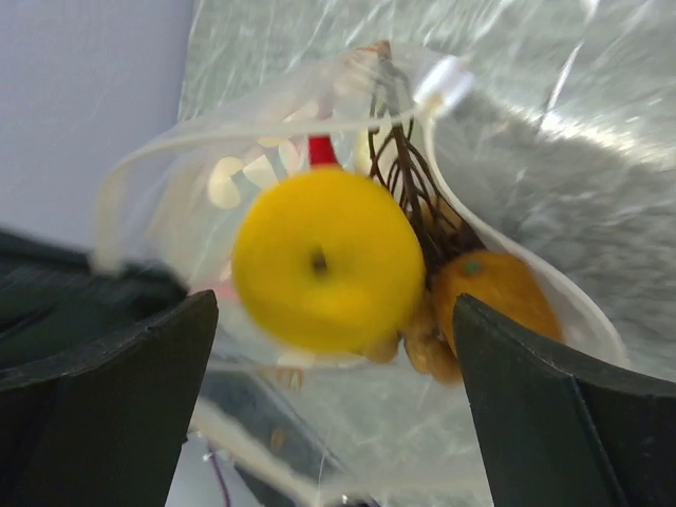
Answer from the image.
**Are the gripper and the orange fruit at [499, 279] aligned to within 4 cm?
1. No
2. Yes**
1

